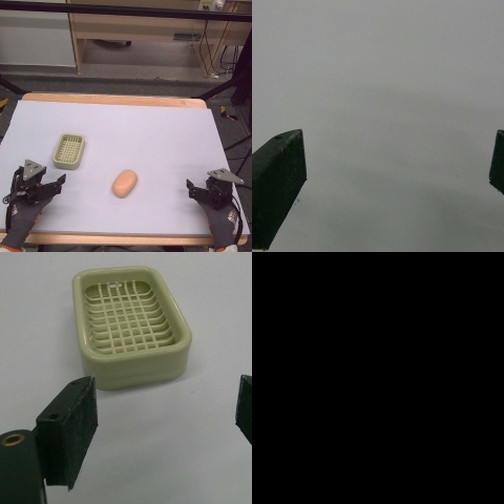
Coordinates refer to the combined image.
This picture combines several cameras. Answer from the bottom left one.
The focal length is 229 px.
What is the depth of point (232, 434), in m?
0.160
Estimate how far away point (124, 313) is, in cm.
20.8
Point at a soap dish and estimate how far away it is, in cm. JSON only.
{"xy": [131, 325], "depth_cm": 20.3}
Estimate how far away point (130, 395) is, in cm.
17.5
